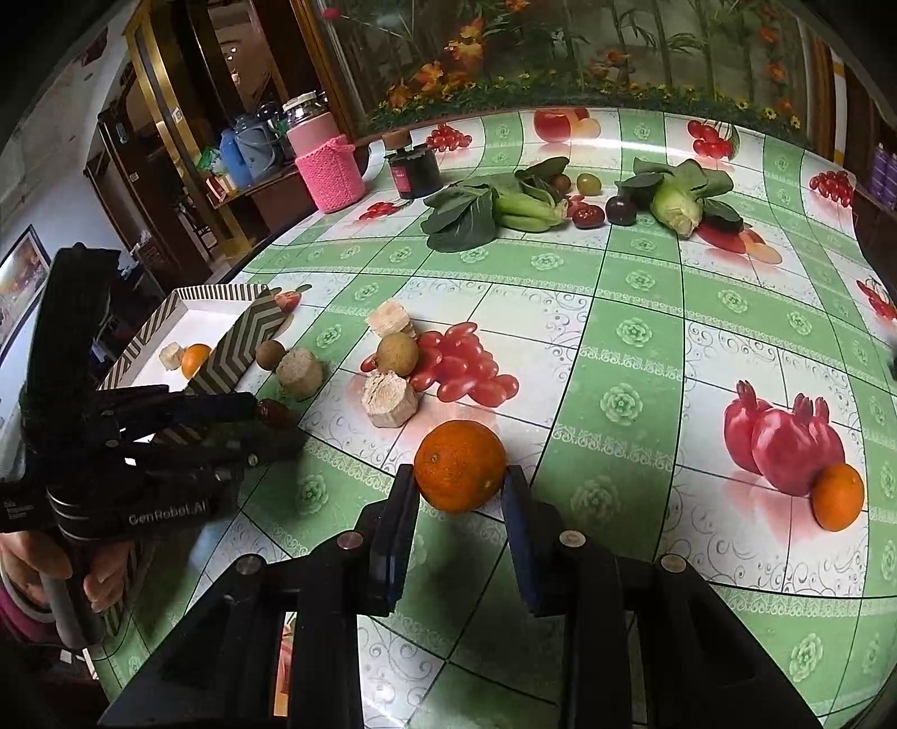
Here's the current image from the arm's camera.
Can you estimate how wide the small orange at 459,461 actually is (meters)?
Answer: approximately 0.030 meters
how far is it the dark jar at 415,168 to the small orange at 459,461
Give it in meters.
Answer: approximately 0.370 meters
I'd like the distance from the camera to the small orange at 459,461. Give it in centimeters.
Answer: approximately 10.4 centimeters
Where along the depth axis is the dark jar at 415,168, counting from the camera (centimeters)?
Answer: approximately 34.4 centimeters
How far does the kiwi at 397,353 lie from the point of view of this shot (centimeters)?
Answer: approximately 17.4 centimeters
